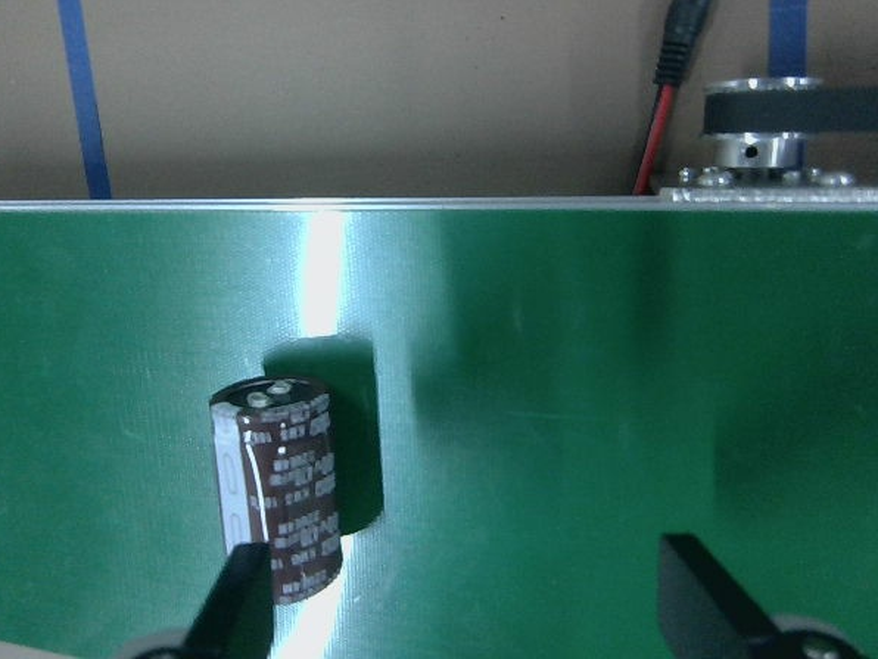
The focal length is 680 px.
| the capacitor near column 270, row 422 horizontal side vs hand | left |
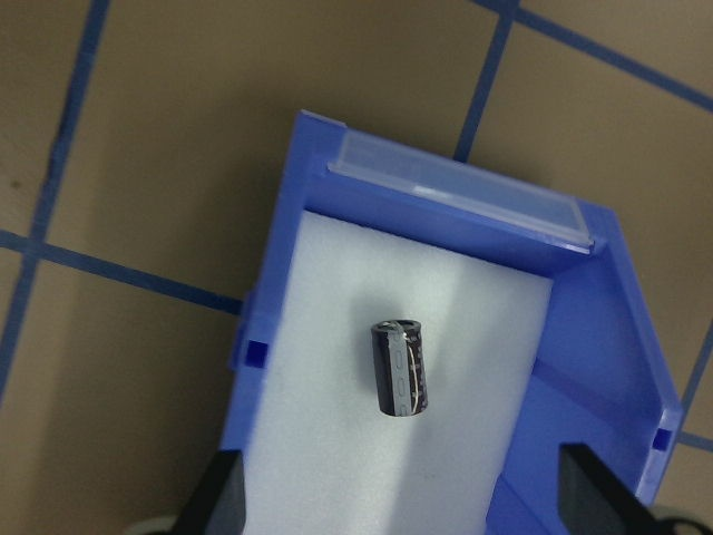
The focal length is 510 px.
| the capacitor horizontal side vs hand | right |
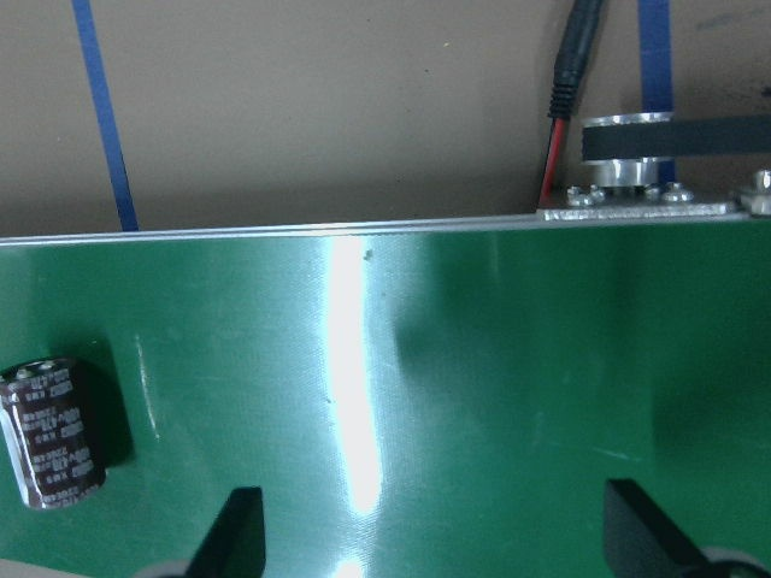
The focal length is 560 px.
| the capacitor horizontal side vs hand | left |
